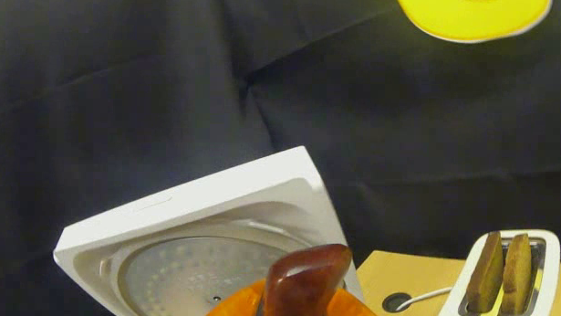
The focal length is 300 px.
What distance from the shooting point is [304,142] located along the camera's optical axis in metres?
0.628

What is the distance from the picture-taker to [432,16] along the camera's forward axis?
1.201 feet

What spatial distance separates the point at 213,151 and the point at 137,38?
1.424ft

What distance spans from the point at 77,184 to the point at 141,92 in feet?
1.084

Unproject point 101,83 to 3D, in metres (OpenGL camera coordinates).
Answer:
(-0.480, 0.224, -0.653)

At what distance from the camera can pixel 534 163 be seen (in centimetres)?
33.4

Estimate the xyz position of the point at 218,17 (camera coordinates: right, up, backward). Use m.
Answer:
(-0.153, 0.387, -0.627)

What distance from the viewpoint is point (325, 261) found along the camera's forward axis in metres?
0.085

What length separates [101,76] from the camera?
0.650m

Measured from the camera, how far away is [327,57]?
523 mm

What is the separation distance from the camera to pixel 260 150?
71.2cm

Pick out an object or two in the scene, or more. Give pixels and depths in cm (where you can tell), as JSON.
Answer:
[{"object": "wooden spoon", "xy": [296, 296], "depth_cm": 8.4}, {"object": "toaster", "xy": [503, 306], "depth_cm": 17.5}, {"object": "lid", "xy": [200, 258]}]

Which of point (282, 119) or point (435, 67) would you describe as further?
point (282, 119)

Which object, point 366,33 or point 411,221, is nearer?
point 366,33

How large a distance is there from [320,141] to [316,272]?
52.3 centimetres

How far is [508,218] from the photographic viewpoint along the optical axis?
393 millimetres

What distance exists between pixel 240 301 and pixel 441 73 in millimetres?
456
